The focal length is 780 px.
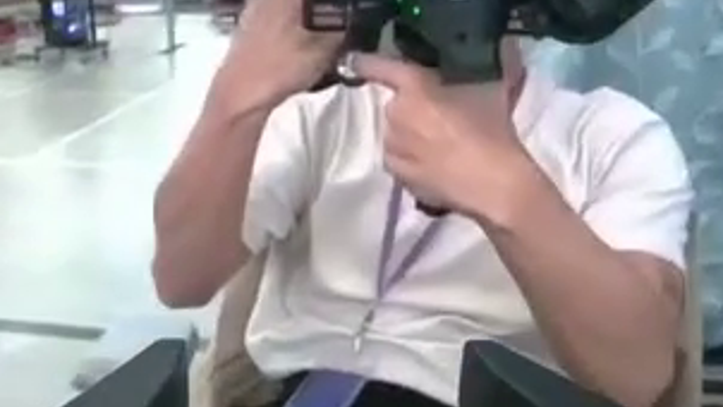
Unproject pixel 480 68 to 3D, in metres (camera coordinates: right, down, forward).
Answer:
(0.071, -0.083, 0.497)

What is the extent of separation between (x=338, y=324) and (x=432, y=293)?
0.354 ft

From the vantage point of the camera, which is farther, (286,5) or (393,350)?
(393,350)

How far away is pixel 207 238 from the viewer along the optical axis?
2.313 feet

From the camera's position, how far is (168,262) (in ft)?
2.384

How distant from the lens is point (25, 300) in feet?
8.105

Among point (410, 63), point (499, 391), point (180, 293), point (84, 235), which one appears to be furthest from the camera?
point (84, 235)

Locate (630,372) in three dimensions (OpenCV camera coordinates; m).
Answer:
(0.218, 0.140, 0.666)

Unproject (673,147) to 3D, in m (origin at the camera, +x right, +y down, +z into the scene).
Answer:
(0.318, -0.057, 0.853)

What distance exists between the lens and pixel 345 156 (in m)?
0.871

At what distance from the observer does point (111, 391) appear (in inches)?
3.26

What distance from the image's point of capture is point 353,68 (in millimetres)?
578

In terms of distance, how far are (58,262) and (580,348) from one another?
8.207ft

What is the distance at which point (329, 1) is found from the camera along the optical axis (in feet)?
1.791

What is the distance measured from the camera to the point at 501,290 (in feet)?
2.712

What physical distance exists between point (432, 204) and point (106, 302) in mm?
2138

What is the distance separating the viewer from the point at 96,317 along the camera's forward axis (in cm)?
239.6

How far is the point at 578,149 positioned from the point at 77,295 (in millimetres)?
2104

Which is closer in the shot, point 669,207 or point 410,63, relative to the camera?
point 410,63

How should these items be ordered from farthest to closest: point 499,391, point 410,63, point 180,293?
point 180,293
point 410,63
point 499,391

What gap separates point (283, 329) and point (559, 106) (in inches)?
15.37

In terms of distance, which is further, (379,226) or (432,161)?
(379,226)

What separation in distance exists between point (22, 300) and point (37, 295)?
5.6 centimetres
